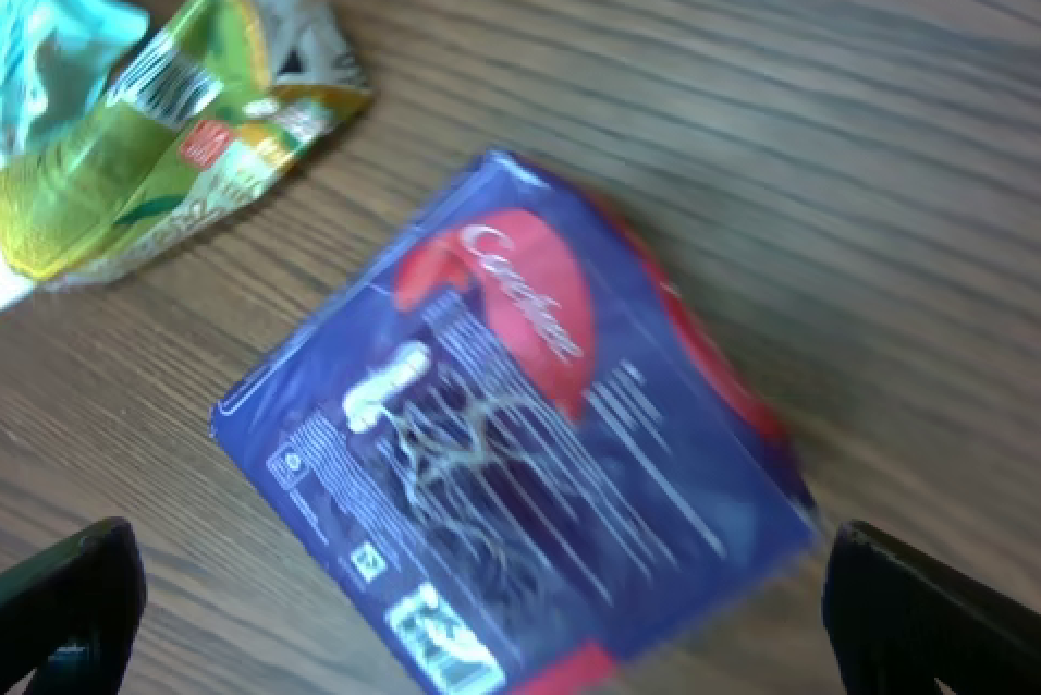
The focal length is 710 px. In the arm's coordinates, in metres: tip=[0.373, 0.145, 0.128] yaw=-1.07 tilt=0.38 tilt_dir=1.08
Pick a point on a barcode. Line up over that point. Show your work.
Barcode: pixel (454, 659)
Going straight down, the gripper lands at: (550, 406)
Gap right in the picture ≈ -0.025 m
Gap up in the picture ≈ -0.070 m
Picture right, in the arm's axes = (cos(yaw), sin(yaw)) = (cos(-1.07), sin(-1.07)) = (0.480, -0.877)
Picture up, in the arm's axes = (-sin(yaw), cos(yaw)) = (0.877, 0.480)
Move = gap right × picture right + gap up × picture up = -0.025 × (0.480, -0.877) + (-0.070) × (0.877, 0.480) = (-0.073, -0.012) m
New position = tip + move = (0.373, 0.145) + (-0.073, -0.012) = (0.300, 0.133) m
Length of the move = √((-0.073)² + (-0.012)²) = 0.074 m
Already lined up (within 0.02 m)? 0.074 ≥ 0.02, so no
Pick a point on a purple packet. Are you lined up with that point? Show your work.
Purple packet: pixel (508, 445)
Going straight down, the gripper lands at: (550, 406)
Gap right in the picture ≈ -0.010 m
Gap up in the picture ≈ -0.010 m
Picture right, in the arm's axes = (cos(yaw), sin(yaw)) = (cos(-1.07), sin(-1.07)) = (0.480, -0.877)
Picture up, in the arm's axes = (-sin(yaw), cos(yaw)) = (0.877, 0.480)
Move = gap right × picture right + gap up × picture up = -0.010 × (0.480, -0.877) + (-0.010) × (0.877, 0.480) = (-0.014, 0.004) m
New position = tip + move = (0.373, 0.145) + (-0.014, 0.004) = (0.359, 0.149) m
Length of the move = √((-0.014)² + 0.004²) = 0.015 m
Lined up (within 0.02 m)? 0.015 < 0.02, so yes
